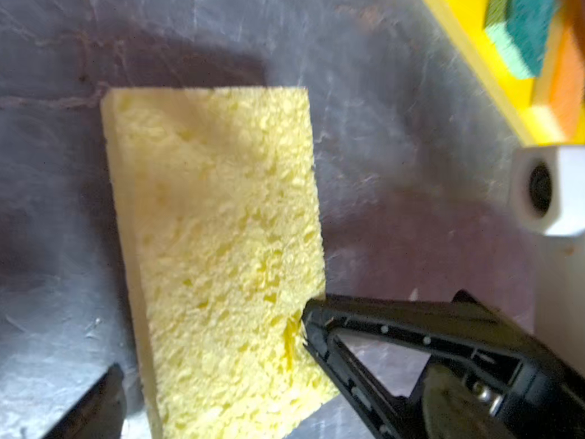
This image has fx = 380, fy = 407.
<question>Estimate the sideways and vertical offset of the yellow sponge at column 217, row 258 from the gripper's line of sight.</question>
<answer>Slide 1.7cm left and 1.1cm up.</answer>
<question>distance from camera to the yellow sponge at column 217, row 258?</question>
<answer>Maybe 12.1cm.</answer>
